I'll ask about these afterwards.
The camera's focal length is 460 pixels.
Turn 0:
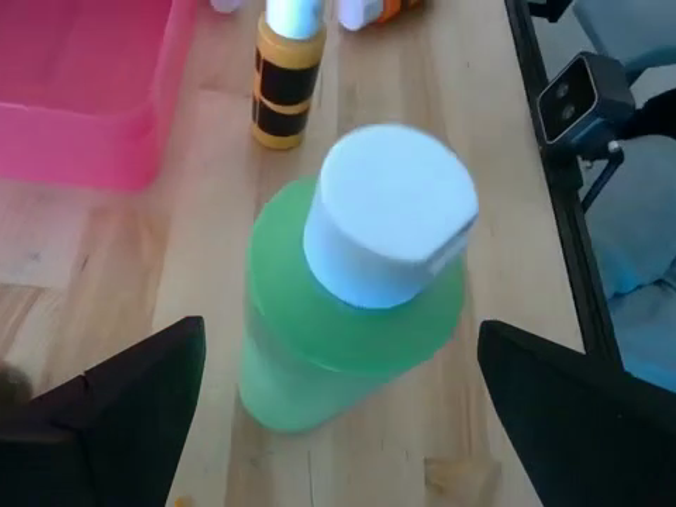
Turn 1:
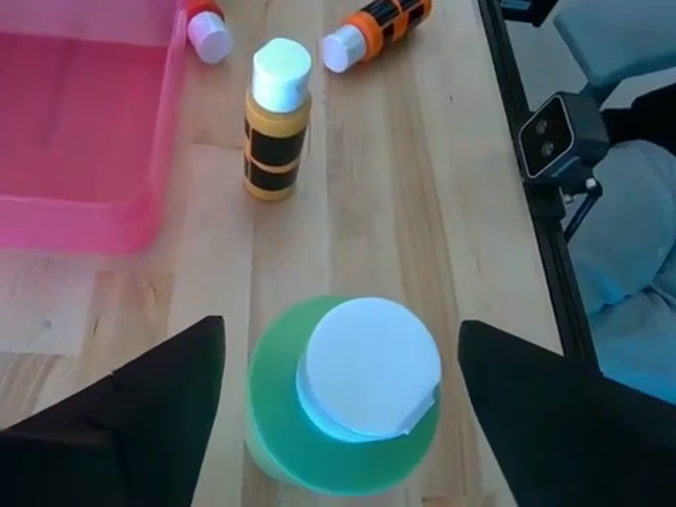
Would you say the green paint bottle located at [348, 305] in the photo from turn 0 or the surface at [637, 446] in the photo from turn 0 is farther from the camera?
The green paint bottle located at [348, 305] in the photo from turn 0
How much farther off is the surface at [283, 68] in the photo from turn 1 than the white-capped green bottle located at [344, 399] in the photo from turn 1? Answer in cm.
11.9 cm
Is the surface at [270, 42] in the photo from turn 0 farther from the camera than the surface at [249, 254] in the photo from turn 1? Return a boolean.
False
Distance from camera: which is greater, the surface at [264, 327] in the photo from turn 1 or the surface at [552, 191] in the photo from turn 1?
The surface at [552, 191] in the photo from turn 1
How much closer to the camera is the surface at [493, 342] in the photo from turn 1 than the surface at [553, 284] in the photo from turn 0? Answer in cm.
18.0 cm
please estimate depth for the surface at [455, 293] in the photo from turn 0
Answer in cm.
9.9 cm
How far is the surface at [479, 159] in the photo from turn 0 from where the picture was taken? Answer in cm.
30.4 cm
